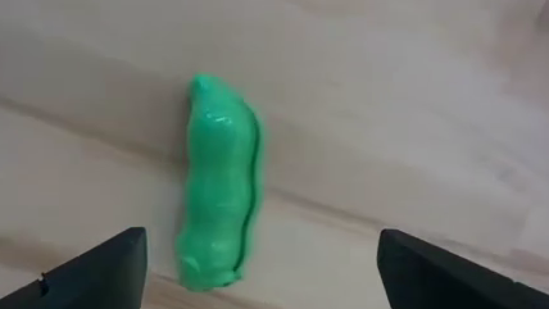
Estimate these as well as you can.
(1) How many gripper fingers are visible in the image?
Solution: Two gripper fingers are visible.
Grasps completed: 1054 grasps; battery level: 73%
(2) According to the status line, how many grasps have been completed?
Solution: 1054 grasps
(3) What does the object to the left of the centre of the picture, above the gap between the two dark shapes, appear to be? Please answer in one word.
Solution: Pod
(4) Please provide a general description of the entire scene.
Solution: A shiny green object shaped like a pea pod lies on a pale surface that resembles wood. Two dark gripper fingers are visible at the lower left and lower right of the picture. The image is somewhat blurry.
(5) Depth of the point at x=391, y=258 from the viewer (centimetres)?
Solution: 10.3
